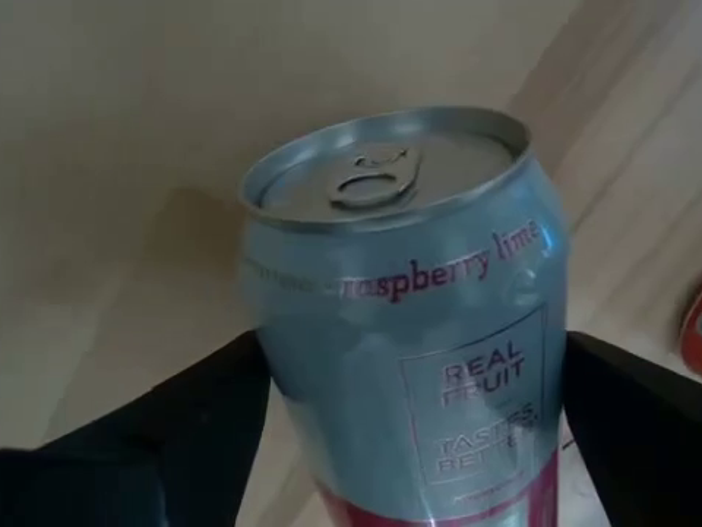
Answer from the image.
Comparing how far the spot at pixel <268, 464> and the can at <413, 306> are from the camera, the farther is the spot at pixel <268, 464>.
The spot at pixel <66, 195> lies at roughly 9.4 cm from the camera.
Relative to the camera, the spot at pixel <679, 95> sits at a depth of 12.4 cm.
Measured in 3D, the distance from the can at <413, 306> to the spot at pixel <31, 144> is 7.7 cm.
The Euclidean distance from the spot at pixel <392, 366> to the spot at pixel <51, 387> measures 8.8 cm.
From the look of it, the spot at pixel <492, 415> is 7.9 cm from the camera.
From the lens, the spot at pixel <392, 366> is about 7.3 cm away.
From the lens, the spot at pixel <51, 387> is about 11.2 cm away.
